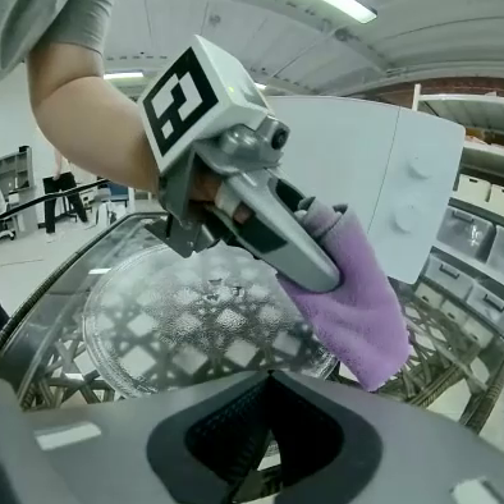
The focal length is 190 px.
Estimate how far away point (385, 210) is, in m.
0.245
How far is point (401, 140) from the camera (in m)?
0.199
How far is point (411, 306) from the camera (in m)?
0.262
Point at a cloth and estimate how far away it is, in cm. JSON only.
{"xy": [358, 321], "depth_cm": 12.4}
